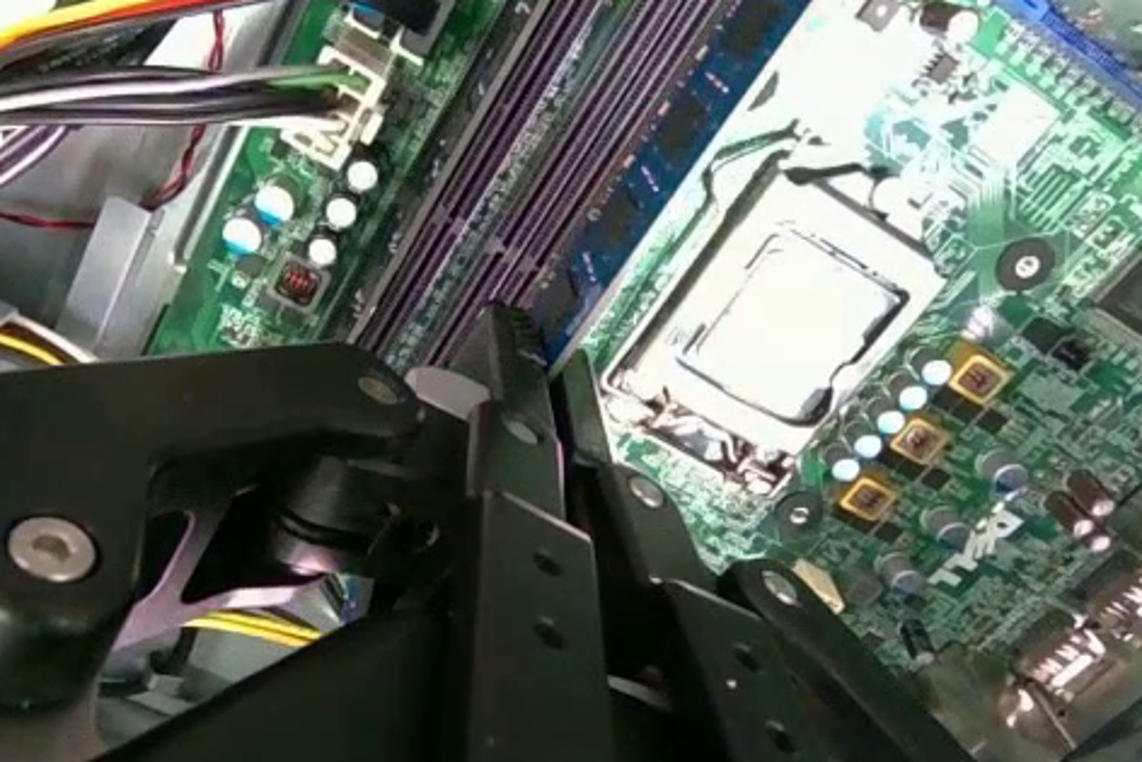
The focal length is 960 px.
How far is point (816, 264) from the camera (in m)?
0.199
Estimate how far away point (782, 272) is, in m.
0.199
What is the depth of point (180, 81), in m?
0.141
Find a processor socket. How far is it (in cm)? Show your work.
Position in the image: (782, 335)
Edges: (691, 452), (850, 204)
Size in the image = √((850 - 691)² + (452 - 204)²) = 295 px
Real size ≈ 6.4 cm
Depth = focal length × real size / size in the image = 960 × 6.4 / 295 = 20.8 cm
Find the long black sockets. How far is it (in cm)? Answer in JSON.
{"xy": [623, 102], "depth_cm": 18.4}
